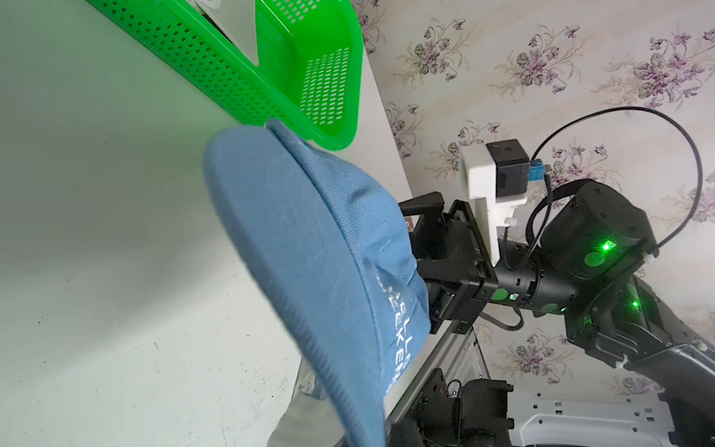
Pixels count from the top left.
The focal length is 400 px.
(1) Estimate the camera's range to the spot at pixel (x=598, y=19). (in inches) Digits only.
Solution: 27
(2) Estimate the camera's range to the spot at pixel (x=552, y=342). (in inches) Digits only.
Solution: 34
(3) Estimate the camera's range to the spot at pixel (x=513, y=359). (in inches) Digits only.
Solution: 36
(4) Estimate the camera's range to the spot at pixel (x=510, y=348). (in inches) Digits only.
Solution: 35
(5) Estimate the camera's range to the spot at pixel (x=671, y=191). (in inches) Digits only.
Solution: 28
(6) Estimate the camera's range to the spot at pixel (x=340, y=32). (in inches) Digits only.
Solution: 23
